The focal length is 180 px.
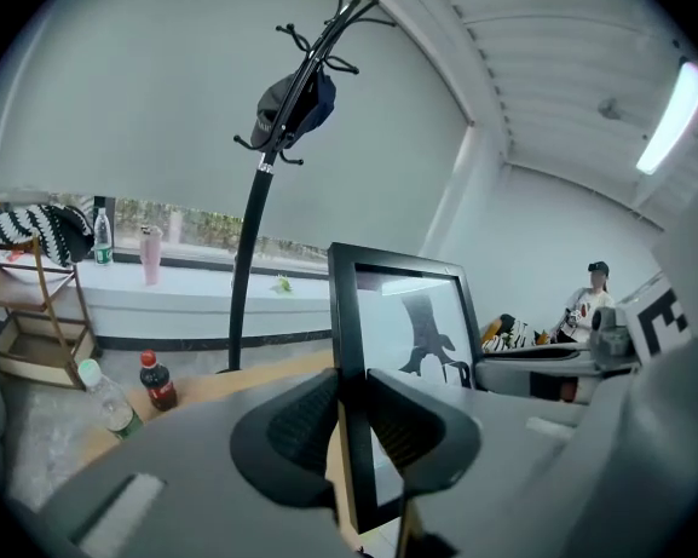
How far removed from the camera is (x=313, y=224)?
111.8 centimetres

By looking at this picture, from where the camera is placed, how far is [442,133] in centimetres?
131.1

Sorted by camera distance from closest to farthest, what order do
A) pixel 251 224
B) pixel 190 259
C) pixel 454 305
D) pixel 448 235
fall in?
pixel 454 305 < pixel 251 224 < pixel 190 259 < pixel 448 235

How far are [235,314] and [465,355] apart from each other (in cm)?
66.4

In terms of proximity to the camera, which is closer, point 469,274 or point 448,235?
point 448,235

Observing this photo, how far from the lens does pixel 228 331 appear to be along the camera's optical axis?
894 millimetres

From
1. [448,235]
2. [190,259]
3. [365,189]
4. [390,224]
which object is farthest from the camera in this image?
[448,235]

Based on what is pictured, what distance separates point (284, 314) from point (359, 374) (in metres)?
1.044

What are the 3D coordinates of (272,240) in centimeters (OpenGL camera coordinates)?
(-51.7, 26.4, -117.9)

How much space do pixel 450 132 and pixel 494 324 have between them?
6.875 feet

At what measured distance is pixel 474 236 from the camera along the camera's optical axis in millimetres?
2178

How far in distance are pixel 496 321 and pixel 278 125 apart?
2638 millimetres

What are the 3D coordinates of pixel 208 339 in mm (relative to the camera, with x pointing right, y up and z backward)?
(-778, -331, -842)

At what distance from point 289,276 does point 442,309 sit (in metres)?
1.242

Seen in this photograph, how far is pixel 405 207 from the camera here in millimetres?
1502

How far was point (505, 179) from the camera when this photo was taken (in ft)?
6.232

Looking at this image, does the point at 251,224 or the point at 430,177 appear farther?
the point at 430,177

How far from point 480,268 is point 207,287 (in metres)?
2.907

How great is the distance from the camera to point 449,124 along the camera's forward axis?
129.6cm

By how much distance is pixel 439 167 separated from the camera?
1.503m

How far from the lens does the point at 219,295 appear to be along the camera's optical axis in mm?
788

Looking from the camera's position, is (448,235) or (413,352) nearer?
(413,352)

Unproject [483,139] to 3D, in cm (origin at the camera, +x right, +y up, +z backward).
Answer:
(141.1, 149.4, -138.5)
